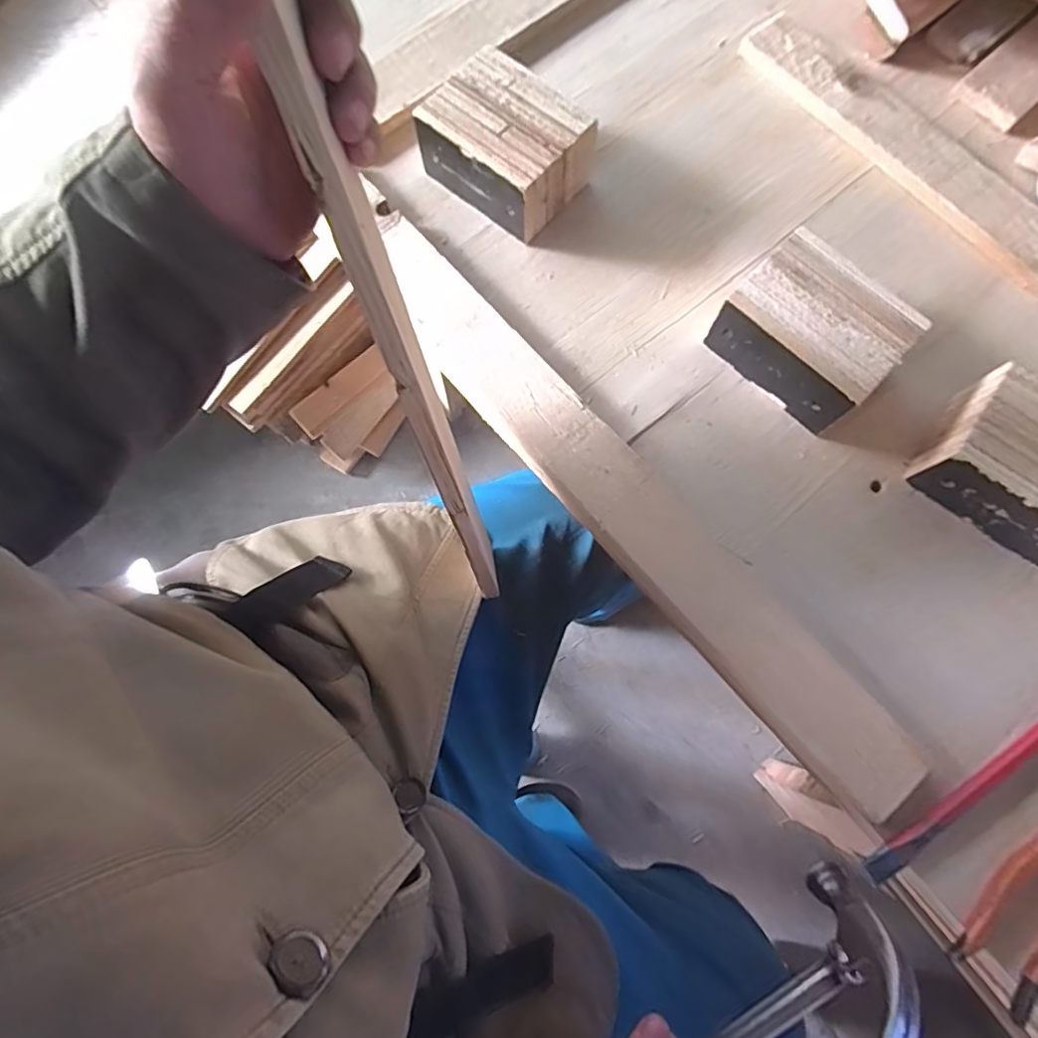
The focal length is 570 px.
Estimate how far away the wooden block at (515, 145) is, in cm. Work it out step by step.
Edges: (435, 89), (574, 197)
Actual span ≈ 15.0 cm
Span in pixels = √((574 − 435)² + (197 − 89)²) = 176 px
Depth = focal length × actual span / span in pixels = 570 × 15.0 / 176 = 48.6 cm
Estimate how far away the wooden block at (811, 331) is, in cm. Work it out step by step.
Edges: (746, 275), (878, 385)
Actual span ≈ 13.3 cm
Span in pixels = √((878 − 746)² + (385 − 275)²) = 172 px
Depth = focal length × actual span / span in pixels = 570 × 13.3 / 172 = 44.1 cm
